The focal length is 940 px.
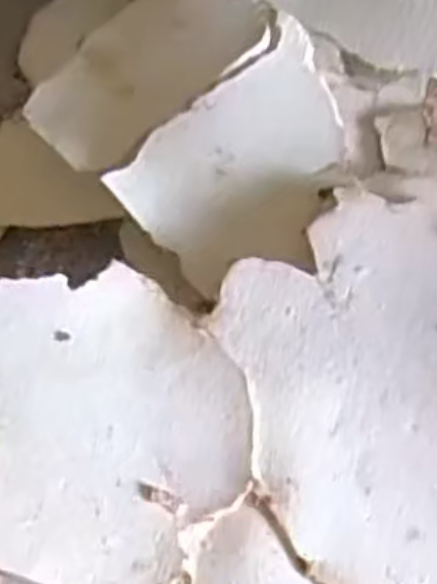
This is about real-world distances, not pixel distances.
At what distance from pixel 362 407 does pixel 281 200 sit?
0.099 m

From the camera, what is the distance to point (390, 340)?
356 mm

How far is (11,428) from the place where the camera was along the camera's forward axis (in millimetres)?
325

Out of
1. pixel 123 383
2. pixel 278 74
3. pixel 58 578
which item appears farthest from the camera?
pixel 278 74

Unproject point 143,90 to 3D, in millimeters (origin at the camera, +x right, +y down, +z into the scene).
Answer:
(-34, -91, 434)

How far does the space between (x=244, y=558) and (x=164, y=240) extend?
141 mm

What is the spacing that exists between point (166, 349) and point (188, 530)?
0.066m

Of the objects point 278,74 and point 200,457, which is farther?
point 278,74

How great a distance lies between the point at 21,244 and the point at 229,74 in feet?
0.455

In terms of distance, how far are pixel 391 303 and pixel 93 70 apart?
0.187 meters

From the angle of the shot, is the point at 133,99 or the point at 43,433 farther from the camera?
the point at 133,99

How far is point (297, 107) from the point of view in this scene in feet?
1.371

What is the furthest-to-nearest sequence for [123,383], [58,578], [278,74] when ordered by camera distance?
[278,74] > [123,383] > [58,578]

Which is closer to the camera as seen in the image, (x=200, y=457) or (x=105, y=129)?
(x=200, y=457)

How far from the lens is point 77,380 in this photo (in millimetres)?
335

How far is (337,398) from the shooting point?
0.344m

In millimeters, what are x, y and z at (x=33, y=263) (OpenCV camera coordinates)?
(-93, -14, 471)

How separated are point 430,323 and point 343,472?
0.228ft

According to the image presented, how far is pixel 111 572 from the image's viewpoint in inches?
12.16

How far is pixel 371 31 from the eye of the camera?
1.457 ft

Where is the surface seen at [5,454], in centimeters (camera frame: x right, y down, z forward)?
(-7.4, 5.6, 32.1)

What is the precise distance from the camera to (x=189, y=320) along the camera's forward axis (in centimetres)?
35.0

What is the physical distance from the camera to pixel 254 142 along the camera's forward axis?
0.412 metres
